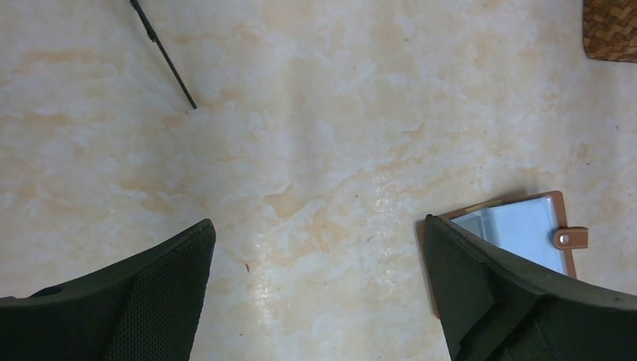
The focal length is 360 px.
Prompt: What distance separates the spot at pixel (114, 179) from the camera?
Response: 30.1 centimeters

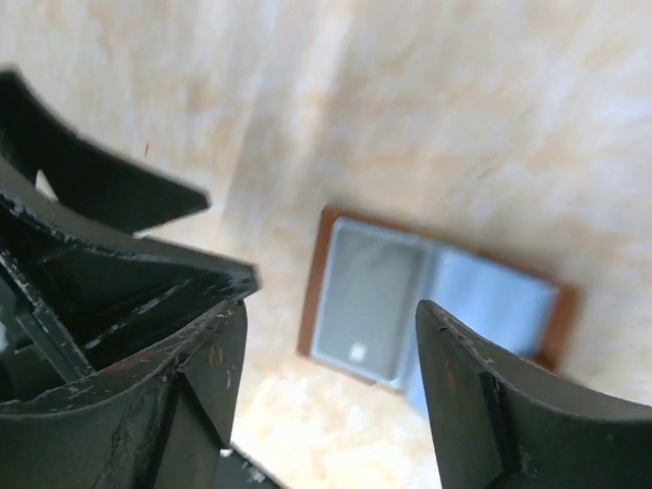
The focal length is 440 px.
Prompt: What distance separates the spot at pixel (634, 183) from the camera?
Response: 20.3 centimeters

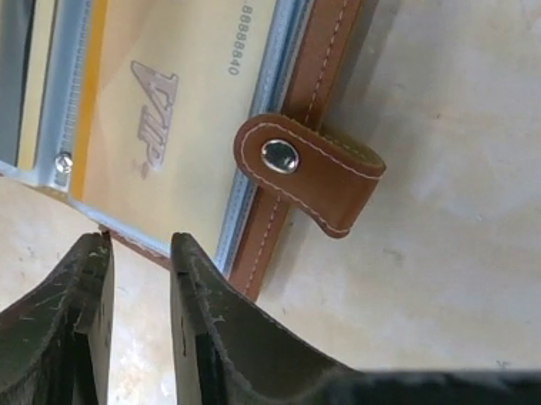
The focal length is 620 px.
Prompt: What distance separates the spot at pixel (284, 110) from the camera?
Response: 16.3 centimeters

